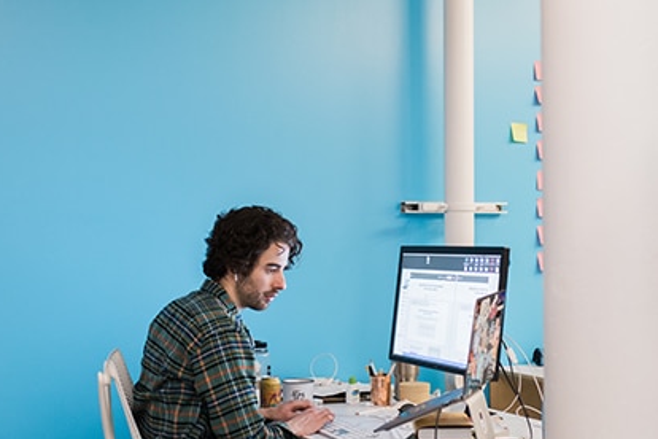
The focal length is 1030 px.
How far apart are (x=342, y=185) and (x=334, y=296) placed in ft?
1.38

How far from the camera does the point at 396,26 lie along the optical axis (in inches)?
157

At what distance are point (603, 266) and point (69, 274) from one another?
223 cm

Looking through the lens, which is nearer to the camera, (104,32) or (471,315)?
(471,315)

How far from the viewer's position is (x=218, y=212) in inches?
145

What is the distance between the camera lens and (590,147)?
5.59 feet

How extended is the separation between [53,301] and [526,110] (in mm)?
2011

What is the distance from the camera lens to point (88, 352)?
11.5ft

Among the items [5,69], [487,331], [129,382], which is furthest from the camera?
[5,69]

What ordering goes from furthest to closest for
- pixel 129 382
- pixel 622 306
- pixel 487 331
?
1. pixel 129 382
2. pixel 487 331
3. pixel 622 306

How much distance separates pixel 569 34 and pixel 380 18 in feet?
7.51

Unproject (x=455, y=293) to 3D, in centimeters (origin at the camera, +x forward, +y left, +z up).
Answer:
(288, -36, -21)

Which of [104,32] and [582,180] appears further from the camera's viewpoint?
[104,32]

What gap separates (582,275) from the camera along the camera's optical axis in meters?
1.71

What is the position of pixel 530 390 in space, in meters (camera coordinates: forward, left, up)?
(3.79, -0.74, -0.63)

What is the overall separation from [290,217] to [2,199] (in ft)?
3.27

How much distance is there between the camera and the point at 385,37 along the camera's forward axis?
3963 mm

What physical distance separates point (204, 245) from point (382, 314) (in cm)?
75

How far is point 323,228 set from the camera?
385cm

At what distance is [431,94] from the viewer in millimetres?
4031

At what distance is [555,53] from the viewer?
1.75 m

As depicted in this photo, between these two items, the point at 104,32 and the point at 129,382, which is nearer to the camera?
the point at 129,382

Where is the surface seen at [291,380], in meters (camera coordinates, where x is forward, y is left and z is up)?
(3.45, 0.12, -0.54)
